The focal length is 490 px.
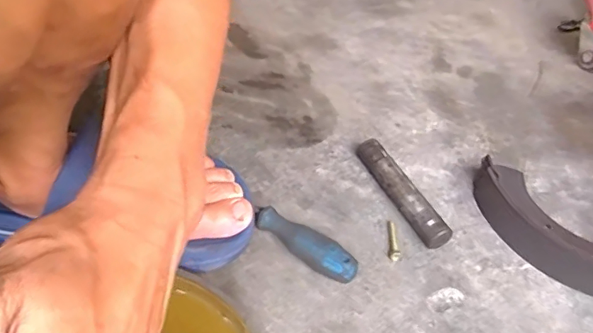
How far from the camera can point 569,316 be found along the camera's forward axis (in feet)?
1.31

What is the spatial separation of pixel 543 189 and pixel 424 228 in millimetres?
155

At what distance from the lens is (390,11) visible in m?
0.71

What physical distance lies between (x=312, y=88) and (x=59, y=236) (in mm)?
427

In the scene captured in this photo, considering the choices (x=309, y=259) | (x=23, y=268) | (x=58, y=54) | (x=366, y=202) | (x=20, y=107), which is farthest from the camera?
(x=366, y=202)

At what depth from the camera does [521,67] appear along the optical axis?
0.64 metres

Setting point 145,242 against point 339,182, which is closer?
point 145,242

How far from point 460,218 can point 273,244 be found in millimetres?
177

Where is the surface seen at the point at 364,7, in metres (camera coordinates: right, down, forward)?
(0.098, -0.230, 0.717)

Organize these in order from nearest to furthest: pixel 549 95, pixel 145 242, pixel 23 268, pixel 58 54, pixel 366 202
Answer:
pixel 23 268
pixel 145 242
pixel 58 54
pixel 366 202
pixel 549 95

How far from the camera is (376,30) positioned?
26.74 inches

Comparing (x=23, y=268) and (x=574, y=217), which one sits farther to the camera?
(x=574, y=217)

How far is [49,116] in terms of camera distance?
29.7cm

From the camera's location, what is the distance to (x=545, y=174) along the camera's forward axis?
0.51 m

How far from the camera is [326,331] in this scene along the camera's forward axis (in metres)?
0.38

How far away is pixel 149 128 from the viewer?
0.23 meters

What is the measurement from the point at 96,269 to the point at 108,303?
0.01m

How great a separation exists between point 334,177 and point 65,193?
0.24 m

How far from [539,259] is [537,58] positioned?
1.126 ft

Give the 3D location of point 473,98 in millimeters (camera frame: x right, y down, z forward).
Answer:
(212, -81, 594)

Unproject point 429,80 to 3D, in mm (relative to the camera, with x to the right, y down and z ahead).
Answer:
(163, -104, 605)

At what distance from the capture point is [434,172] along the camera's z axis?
49.8 centimetres

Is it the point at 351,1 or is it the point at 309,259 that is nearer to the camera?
the point at 309,259
